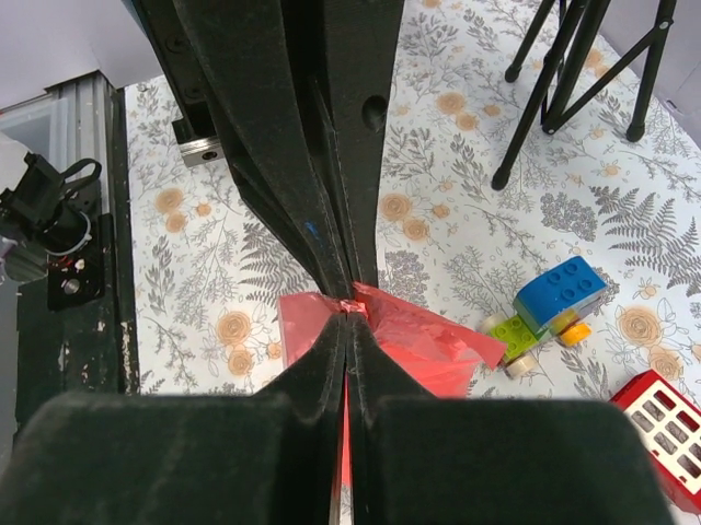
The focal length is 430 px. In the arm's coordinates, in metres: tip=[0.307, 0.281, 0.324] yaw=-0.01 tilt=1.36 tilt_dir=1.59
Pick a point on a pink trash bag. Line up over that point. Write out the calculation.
Pink trash bag: at (436, 350)
Going straight down, the gripper lands at: (387, 432)
Error right in the image ≈ 0.032 m
Error up in the image ≈ -0.005 m (as if seen from straight overhead; perspective puts the point's pixel above the landing spot)
Image right, in the arm's axes = (cos(yaw), sin(yaw)) = (cos(-0.01), sin(-0.01)) = (1.000, -0.010)
Image up, in the arm's axes = (-sin(yaw), cos(yaw)) = (0.010, 1.000)
Move = error right · image right + error up · image up = 0.032 · (1.000, -0.010) + (-0.005) · (0.010, 1.000) = (0.032, -0.005) m
New position = tip + move = (0.307, 0.281) + (0.032, -0.005) = (0.339, 0.276) m
Distance to move = √(0.032² + (-0.005)²) = 0.032 m
Lined up before the move (within 0.02 m)? 0.032 ≥ 0.02, so no
